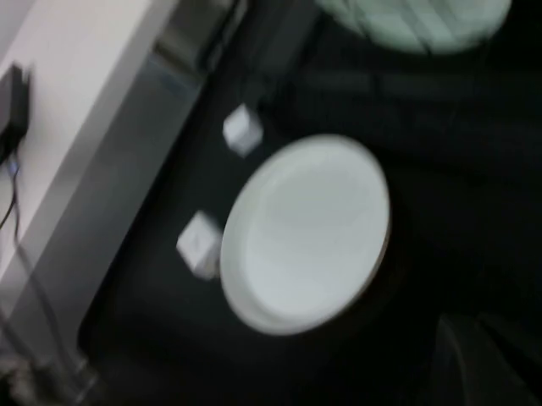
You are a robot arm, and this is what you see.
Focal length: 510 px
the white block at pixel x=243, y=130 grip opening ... 4.7cm.
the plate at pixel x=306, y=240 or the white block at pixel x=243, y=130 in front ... The plate.
